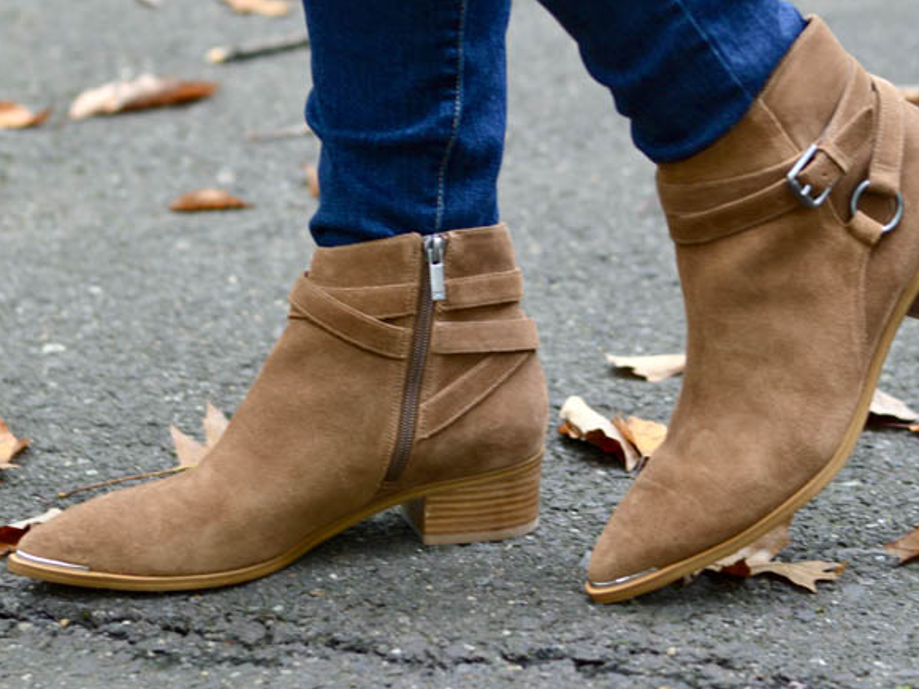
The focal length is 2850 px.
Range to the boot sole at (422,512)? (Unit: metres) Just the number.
1.429
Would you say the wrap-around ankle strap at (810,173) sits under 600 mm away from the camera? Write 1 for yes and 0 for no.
0
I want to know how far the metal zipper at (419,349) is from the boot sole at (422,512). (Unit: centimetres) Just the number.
9.1
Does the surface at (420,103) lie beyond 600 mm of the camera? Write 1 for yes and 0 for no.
1
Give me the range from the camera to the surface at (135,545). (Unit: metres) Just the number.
1.373
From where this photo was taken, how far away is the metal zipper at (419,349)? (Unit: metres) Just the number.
1.397
